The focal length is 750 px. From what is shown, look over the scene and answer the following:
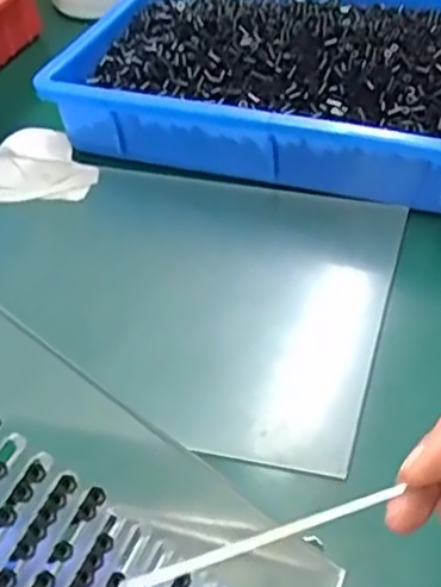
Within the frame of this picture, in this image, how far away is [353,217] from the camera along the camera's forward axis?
1.780ft

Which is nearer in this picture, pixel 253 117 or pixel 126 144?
pixel 253 117

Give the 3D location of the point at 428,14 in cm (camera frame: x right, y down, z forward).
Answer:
(17.2, -23.0, 61.9)

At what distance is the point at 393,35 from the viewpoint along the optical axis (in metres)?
0.571

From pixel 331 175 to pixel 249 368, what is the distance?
0.150 meters

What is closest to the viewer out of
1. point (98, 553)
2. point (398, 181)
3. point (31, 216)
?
point (98, 553)

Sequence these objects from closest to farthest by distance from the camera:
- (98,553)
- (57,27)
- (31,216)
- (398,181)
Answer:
(98,553), (398,181), (31,216), (57,27)

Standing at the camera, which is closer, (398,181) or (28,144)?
(398,181)

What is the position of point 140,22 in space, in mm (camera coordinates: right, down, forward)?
(-65, -227, 660)

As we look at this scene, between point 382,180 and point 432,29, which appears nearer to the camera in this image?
point 382,180

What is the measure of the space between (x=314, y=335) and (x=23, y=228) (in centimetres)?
22.1

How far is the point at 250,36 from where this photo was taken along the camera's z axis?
0.591 metres

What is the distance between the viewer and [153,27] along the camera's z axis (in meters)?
0.647

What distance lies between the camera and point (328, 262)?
1.783 ft

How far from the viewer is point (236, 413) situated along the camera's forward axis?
542 millimetres

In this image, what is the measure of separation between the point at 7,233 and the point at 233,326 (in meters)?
0.172

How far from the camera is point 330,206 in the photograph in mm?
544

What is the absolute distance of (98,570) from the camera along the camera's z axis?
247mm

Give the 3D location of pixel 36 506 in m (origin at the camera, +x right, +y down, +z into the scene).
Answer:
(-0.058, 0.068, 0.244)

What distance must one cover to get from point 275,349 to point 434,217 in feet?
0.486

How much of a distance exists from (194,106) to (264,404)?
21.6cm

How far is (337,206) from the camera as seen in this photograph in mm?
545

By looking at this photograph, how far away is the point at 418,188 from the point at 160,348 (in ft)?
0.702
